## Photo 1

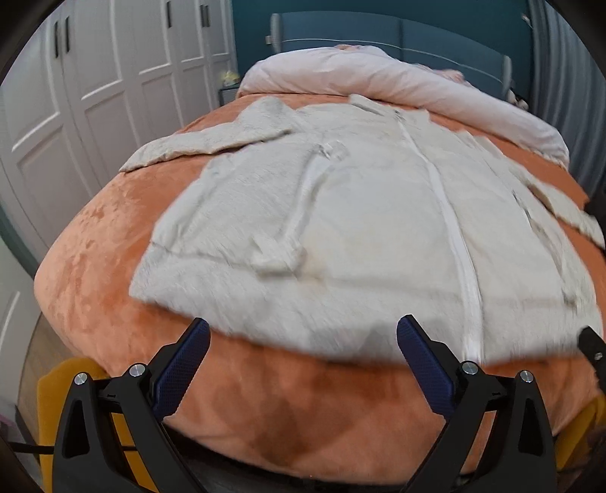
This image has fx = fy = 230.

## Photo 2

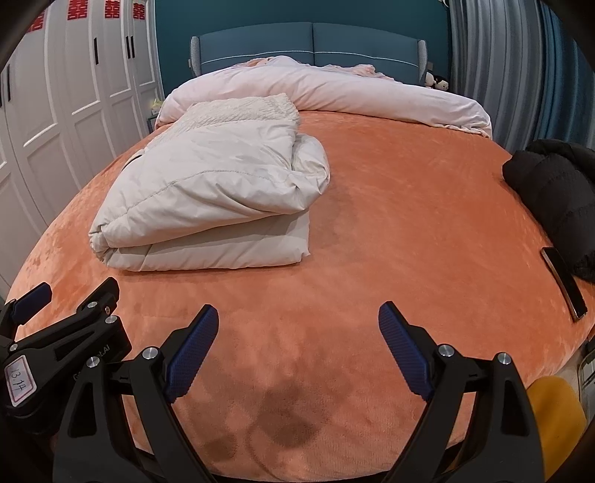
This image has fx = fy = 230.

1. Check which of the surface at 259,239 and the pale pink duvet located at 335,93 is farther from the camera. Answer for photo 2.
The pale pink duvet located at 335,93
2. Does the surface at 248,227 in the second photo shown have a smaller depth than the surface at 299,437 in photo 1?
No
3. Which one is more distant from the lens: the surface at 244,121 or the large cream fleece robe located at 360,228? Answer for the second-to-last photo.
The surface at 244,121
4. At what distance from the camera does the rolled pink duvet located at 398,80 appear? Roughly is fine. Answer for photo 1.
Approximately 26 inches
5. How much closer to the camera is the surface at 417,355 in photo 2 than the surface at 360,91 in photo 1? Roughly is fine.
27 inches
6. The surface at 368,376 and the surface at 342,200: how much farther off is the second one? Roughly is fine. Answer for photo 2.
Approximately 7 inches
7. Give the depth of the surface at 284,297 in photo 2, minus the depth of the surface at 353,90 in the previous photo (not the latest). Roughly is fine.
-22 inches
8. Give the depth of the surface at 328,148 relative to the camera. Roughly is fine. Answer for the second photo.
Approximately 19 inches
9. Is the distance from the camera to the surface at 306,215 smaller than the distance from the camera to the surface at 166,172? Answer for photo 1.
Yes
